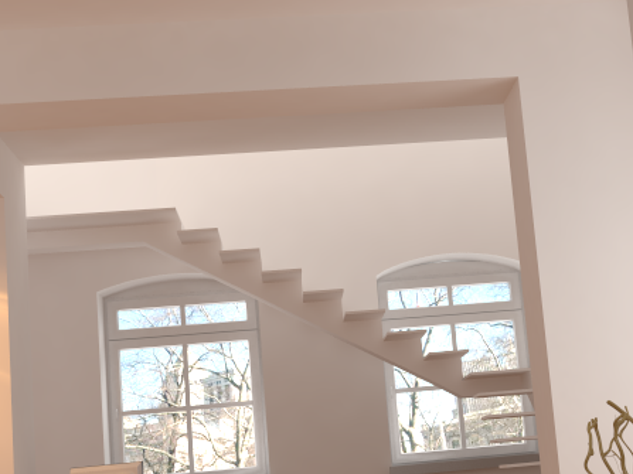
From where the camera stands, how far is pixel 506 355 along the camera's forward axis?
12517 mm

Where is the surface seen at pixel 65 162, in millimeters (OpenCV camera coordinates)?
(-1816, -544, 9380)

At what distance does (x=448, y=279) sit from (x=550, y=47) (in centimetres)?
432

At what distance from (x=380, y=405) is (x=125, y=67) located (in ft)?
14.8

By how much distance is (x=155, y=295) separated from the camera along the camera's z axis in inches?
426

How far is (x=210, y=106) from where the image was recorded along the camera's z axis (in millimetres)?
6941

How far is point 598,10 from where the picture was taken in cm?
683

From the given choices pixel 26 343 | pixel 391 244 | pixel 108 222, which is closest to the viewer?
pixel 26 343

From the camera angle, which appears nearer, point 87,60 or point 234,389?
point 87,60

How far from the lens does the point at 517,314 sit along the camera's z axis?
10.8 meters

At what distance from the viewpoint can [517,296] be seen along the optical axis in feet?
35.6

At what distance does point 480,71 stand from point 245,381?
6.34 metres

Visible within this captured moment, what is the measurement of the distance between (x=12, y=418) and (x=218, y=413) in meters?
4.16

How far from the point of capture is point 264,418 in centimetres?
1063

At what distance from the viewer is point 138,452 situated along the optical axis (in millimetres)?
12286

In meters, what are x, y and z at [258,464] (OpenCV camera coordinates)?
(-0.48, 1.91, 10.54)

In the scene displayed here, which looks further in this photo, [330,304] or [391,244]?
[391,244]

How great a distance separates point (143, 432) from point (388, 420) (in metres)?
2.86

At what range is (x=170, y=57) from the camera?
6.74 m

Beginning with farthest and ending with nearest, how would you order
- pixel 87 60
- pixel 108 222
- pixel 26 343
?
pixel 108 222
pixel 26 343
pixel 87 60

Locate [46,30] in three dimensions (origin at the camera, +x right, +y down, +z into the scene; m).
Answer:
(-1.40, -1.08, 6.75)

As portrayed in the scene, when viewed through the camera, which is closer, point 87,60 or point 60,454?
point 87,60

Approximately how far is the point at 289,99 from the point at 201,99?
47 cm
